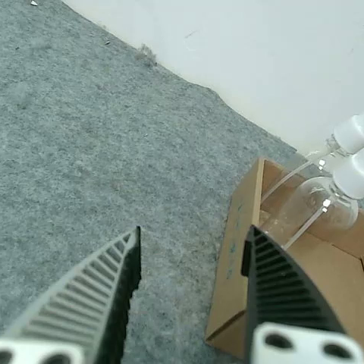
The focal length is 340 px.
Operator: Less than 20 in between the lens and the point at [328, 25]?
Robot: yes
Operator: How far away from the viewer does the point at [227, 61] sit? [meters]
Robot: 0.503 m
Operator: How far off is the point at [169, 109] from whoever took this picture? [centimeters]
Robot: 42.9 cm
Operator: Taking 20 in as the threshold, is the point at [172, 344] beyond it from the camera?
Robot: no
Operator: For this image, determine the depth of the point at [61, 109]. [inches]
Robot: 13.8 in
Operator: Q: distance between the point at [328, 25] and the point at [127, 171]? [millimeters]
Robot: 311 mm
